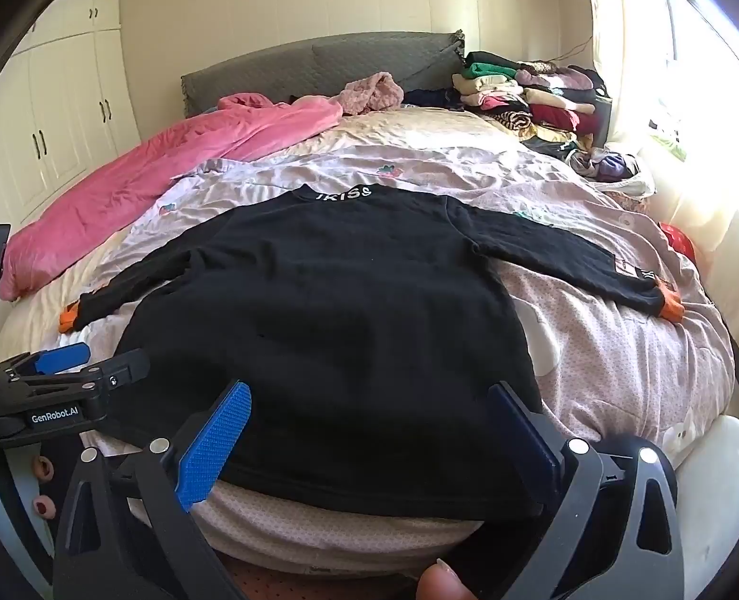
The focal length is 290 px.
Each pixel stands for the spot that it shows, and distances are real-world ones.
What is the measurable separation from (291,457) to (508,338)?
200mm

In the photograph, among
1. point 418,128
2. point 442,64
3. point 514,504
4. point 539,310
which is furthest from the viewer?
point 442,64

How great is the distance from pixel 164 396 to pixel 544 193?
652 millimetres

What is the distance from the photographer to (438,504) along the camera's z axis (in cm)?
16.3

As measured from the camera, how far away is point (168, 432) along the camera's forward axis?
195 mm

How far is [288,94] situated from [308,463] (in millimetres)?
2255

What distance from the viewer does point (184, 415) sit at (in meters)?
0.207

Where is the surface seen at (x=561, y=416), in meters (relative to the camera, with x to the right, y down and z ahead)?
(0.155, 0.094, 0.185)

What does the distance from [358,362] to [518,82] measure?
195.2 cm

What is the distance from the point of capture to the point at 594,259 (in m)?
0.313

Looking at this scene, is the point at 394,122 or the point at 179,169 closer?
the point at 179,169

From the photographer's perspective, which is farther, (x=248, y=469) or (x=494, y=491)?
(x=248, y=469)

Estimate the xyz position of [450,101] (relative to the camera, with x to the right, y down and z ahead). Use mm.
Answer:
(524, -1284, 1523)

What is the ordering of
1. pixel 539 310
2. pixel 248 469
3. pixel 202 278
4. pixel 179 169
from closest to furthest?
pixel 248 469, pixel 539 310, pixel 202 278, pixel 179 169

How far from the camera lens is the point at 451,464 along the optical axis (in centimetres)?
17.6

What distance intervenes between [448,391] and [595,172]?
158.4cm

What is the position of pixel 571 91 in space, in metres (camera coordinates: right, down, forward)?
(1.263, -1.314, 1.132)

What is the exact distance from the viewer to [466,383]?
0.211 meters

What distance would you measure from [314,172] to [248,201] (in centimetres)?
14.8

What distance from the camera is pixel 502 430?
0.092 meters

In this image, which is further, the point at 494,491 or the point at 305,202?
the point at 305,202

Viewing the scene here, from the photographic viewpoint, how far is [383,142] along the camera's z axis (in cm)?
82.8

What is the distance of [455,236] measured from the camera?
1.159 ft
